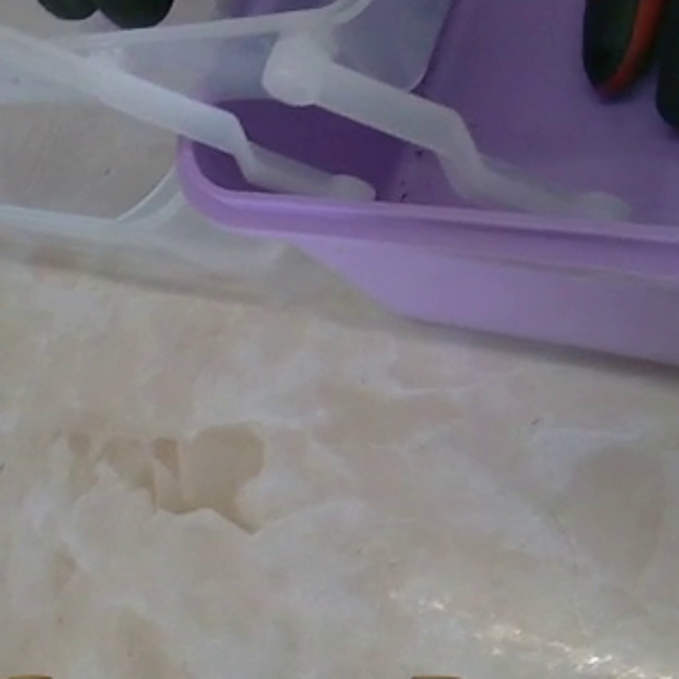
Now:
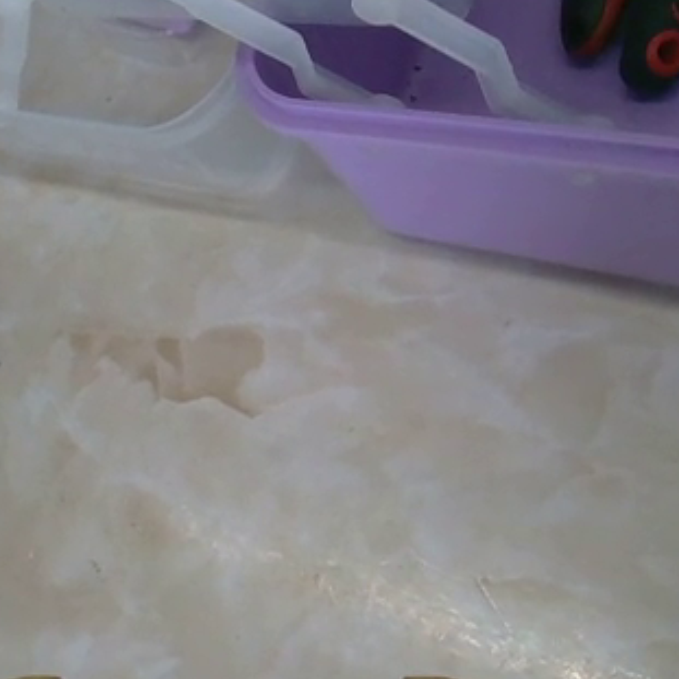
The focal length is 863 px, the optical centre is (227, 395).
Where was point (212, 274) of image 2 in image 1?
[210, 365]
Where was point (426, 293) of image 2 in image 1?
[441, 385]
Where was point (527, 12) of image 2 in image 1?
[547, 41]
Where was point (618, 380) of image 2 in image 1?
[675, 496]
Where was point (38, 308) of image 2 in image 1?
[39, 406]
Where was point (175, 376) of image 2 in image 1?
[173, 484]
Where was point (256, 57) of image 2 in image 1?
[193, 146]
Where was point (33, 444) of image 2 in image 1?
[34, 557]
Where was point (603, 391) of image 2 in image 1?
[656, 510]
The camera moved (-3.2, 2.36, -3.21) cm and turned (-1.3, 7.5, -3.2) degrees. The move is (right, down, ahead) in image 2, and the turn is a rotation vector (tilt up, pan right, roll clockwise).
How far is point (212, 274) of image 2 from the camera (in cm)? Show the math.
In image 1: (210, 365)
Lens distortion: small
Without the rotation = (210, 365) rotated by (1.3, -7.5, 3.2) degrees = (98, 341)
Disparity in x = 98 - 212 = -114 px
Pixels from centre = 98 - 227 = -129 px
Depth = (focal length × move right - pixels from centre × move ahead) / disparity = (863 × (-3.2) - (-129) × (-3.21)) / (-114) = (-2761.6 - 414.09) / (-114) = -3175.69 / (-114) = 27.9 cm
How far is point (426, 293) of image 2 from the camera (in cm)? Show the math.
In image 1: (441, 385)
Lens distortion: small
Without the rotation = (441, 385) rotated by (1.3, -7.5, 3.2) degrees = (325, 374)
Disparity in x = 325 - 426 = -101 px
Pixels from centre = 325 - 227 = 98 px
Depth = (focal length × move right - pixels from centre × move ahead) / disparity = (863 × (-3.2) - 98 × (-3.21)) / (-101) = (-2761.6 - (-314.58)) / (-101) = -2447.02 / (-101) = 24.2 cm
